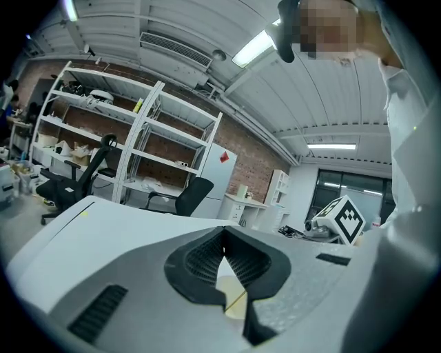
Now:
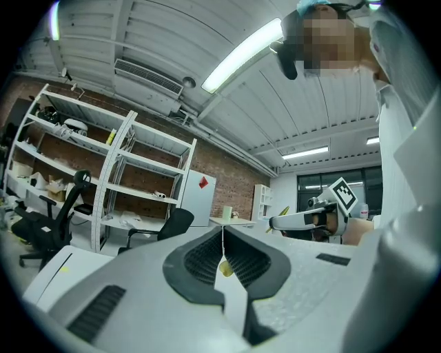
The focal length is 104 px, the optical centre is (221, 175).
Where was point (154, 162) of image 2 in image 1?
[178, 131]
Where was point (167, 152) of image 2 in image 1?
[191, 125]
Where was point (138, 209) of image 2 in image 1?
[159, 176]
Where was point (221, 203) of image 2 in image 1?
[238, 182]
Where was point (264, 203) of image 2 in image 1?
[279, 189]
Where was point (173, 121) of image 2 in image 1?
[199, 94]
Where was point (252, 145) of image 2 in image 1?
[278, 128]
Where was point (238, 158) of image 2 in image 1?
[261, 140]
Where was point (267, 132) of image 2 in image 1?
[296, 116]
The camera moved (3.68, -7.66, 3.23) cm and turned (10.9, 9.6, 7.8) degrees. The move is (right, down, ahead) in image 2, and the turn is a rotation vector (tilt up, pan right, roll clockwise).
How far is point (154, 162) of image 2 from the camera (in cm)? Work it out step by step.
In image 1: (178, 131)
Lens distortion: too large to triangulate
Depth ≈ 119.3 cm
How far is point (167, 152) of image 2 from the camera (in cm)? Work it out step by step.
In image 1: (191, 125)
Lens distortion: too large to triangulate
Depth ≈ 186.6 cm
